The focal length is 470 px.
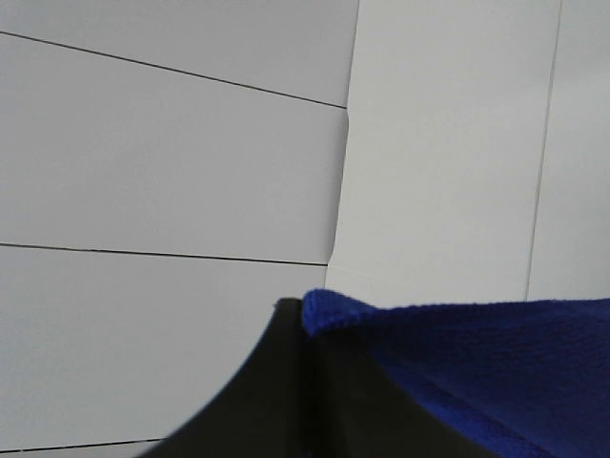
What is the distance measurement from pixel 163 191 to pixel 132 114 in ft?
0.602

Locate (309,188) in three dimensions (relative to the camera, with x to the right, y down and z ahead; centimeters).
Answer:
(1.6, -5.1, 121.8)

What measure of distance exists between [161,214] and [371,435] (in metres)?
1.084

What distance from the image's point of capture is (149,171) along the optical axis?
3.528 feet

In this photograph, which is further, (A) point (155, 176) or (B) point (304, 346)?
(A) point (155, 176)

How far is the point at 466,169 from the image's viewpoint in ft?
2.565

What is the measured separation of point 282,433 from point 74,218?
1.079 metres

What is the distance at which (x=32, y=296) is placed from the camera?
100.6 centimetres

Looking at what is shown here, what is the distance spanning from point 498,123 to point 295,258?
0.635 m

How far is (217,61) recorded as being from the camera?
3.633ft

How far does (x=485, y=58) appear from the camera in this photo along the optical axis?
77.1cm

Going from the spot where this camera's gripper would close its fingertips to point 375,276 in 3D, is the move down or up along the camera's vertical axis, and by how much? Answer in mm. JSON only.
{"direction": "down", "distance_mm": 113}

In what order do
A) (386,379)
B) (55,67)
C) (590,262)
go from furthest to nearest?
(55,67) → (590,262) → (386,379)

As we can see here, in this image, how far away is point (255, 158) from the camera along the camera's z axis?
1165 mm

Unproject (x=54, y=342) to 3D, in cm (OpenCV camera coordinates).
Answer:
(-53.8, 28.9, 102.8)

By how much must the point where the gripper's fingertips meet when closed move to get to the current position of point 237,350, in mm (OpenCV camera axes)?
(-162, 321, 1048)

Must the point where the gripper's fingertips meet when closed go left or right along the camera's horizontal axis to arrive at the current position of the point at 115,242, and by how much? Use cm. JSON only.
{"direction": "left", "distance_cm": 42.0}

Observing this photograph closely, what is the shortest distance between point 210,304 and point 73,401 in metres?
0.353

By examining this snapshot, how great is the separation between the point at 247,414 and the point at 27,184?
1081mm

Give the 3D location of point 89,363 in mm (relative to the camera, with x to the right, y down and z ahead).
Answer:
(-477, 344, 1057)

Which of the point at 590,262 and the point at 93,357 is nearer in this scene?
the point at 590,262

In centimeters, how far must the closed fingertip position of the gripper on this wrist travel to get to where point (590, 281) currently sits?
56.6

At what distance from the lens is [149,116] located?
1064 mm

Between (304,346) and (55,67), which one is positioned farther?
(55,67)

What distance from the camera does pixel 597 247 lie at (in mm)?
565

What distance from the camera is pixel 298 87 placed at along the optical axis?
46.62 inches

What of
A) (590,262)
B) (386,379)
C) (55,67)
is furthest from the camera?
(55,67)
